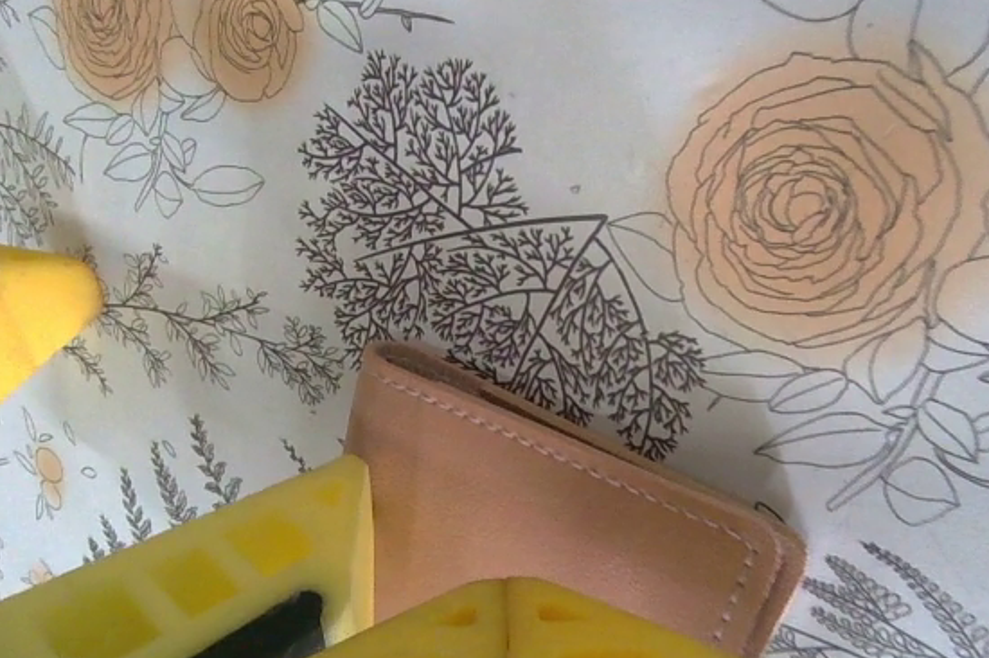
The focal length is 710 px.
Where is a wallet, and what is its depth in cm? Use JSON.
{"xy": [490, 486], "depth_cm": 11.0}
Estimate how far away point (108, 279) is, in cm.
17.0
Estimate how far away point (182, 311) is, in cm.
16.0
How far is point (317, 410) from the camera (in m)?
0.147
